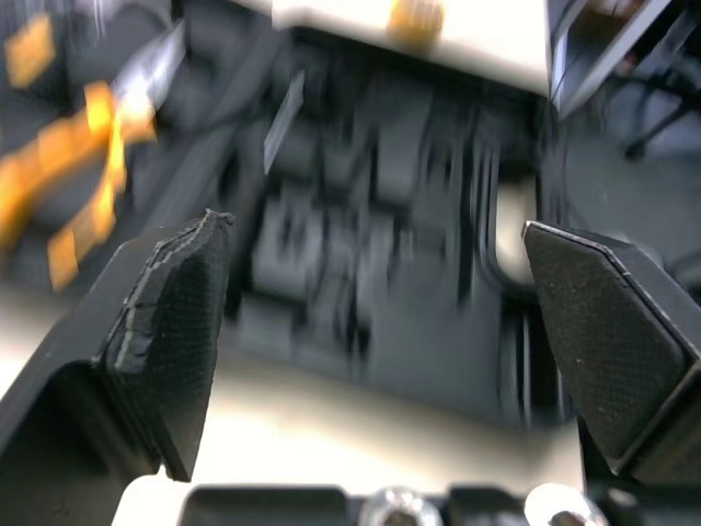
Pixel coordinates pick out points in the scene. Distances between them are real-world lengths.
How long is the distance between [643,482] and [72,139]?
0.277 m

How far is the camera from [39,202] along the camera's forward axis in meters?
0.211

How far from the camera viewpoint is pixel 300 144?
26.1cm

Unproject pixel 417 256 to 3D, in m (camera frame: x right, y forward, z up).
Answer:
(0.035, 0.231, 0.003)

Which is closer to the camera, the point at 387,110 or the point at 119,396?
the point at 119,396

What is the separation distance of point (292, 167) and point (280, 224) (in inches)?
1.67

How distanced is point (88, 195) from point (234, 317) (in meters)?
0.102

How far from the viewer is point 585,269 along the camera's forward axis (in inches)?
2.97

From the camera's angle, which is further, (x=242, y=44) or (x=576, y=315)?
(x=242, y=44)

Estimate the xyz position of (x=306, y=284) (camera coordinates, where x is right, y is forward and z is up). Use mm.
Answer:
(-22, 209, -11)

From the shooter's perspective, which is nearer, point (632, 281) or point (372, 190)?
point (632, 281)

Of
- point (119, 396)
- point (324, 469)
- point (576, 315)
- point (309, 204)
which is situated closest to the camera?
point (119, 396)

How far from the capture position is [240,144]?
25.1cm

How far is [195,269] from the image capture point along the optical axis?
2.86 inches

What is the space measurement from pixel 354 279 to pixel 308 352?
0.046m

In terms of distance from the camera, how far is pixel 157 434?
6.1 centimetres

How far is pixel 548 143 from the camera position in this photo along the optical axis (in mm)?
295

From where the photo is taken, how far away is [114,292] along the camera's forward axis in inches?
2.39

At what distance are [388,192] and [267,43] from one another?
14.9 cm

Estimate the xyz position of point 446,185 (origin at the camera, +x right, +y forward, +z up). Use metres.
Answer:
(0.058, 0.262, 0.046)

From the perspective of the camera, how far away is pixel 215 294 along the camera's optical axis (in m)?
0.085

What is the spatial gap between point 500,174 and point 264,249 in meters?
0.157

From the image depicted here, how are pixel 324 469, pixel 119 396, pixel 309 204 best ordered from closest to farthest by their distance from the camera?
pixel 119 396, pixel 324 469, pixel 309 204
